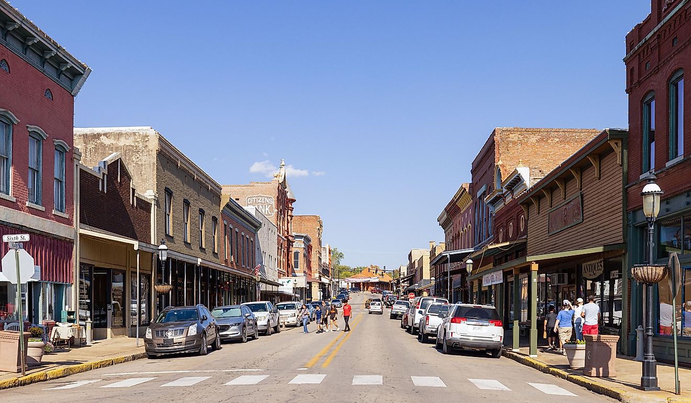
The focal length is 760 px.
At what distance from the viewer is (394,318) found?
66.2m

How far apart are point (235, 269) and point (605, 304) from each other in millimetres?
26861

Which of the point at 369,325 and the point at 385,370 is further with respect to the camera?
the point at 369,325

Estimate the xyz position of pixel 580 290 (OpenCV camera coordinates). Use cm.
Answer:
(848, 320, 2727)

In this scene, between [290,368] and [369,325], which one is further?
[369,325]

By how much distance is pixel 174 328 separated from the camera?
73.8 ft

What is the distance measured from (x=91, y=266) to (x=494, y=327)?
14665mm

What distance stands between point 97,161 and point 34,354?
18501 mm

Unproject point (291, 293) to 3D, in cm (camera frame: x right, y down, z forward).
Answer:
(-514, 880, 7250)

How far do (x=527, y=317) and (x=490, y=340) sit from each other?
48.4 ft

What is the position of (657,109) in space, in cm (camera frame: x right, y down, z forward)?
(833, -245, 2019)

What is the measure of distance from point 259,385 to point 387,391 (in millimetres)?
2436

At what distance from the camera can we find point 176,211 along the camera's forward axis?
38.2 metres

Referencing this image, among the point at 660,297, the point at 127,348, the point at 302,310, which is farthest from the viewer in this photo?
the point at 302,310

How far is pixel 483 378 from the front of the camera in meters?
15.9

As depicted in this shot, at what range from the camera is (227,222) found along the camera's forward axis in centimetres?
5097

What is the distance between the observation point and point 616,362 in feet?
63.5

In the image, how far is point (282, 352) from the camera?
2342 centimetres

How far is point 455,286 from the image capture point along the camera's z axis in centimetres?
6369

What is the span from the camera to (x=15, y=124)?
21.9m

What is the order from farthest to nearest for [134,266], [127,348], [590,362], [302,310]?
[302,310], [134,266], [127,348], [590,362]

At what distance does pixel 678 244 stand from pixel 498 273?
11.4m
